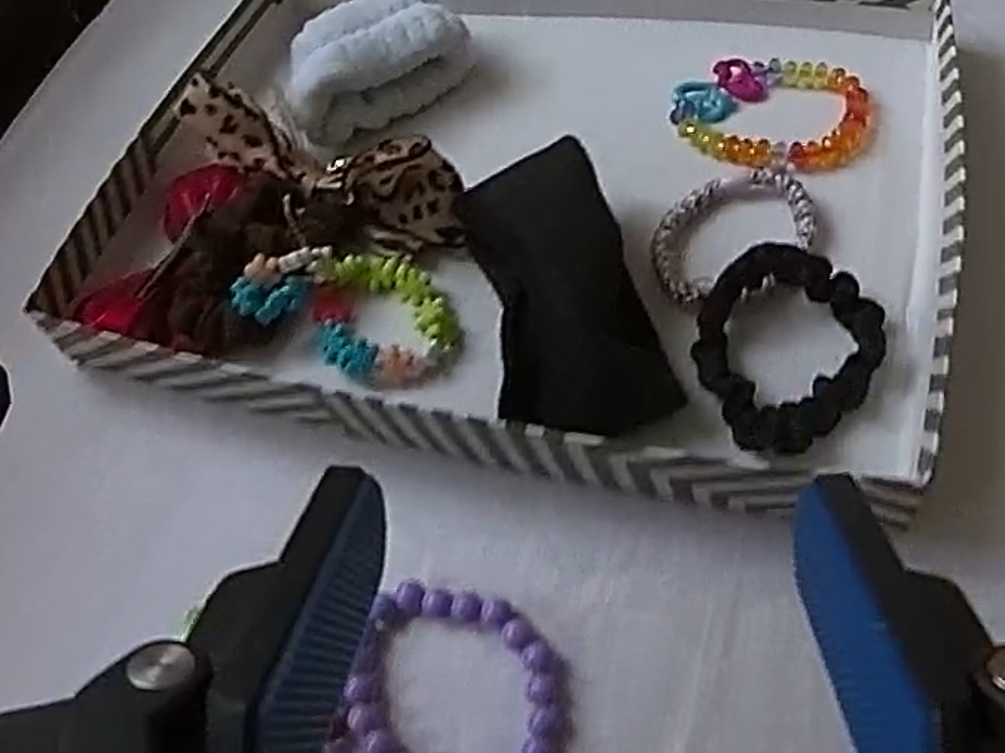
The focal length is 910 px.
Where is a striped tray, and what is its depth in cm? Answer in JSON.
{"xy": [882, 0], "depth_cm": 36.0}
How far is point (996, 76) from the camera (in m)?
0.35
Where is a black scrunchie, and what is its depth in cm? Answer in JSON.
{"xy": [766, 429], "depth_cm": 25.4}
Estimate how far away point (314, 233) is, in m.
0.33
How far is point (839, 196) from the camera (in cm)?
32.3
